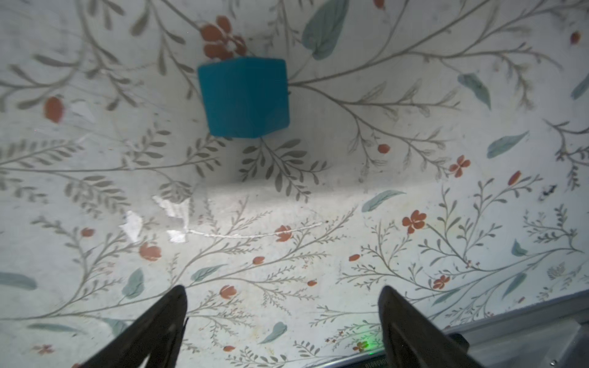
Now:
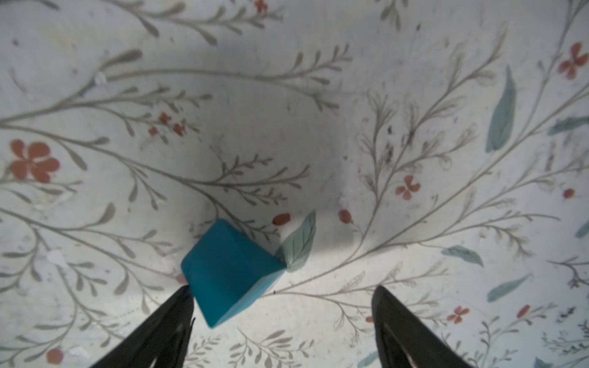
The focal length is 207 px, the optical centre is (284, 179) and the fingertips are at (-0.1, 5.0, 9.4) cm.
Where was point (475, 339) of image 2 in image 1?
[469, 202]
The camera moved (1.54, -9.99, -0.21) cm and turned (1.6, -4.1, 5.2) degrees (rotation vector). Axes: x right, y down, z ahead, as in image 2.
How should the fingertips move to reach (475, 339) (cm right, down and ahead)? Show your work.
Match in image 1: (469, 202)
Lens distortion: small
With the camera's turn undone = (469, 202) rotated by (-1.6, 4.1, -5.2) degrees = (500, 191)
Parallax in y = 191 - 339 = -148 px
Pixels from centre = 191 - 179 = 12 px
Depth = (focal length * move down - pixels from centre * move ahead) / parallax = (207 * (-9.99) - 12 * (-0.21)) / (-148) = (-2067.93 - (-2.52)) / (-148) = -2065.41 / (-148) = 14.0 cm
Right of the camera ≈ 13.0 cm
Down from the camera ≈ 10.2 cm
Offset = (right, down, depth) - fingertips = (13.0, 10.2, 14.0) - (-0.1, 5.0, 9.4) = (13.1, 5.2, 4.6) cm
If I closed now, would that point be between the fingertips? no
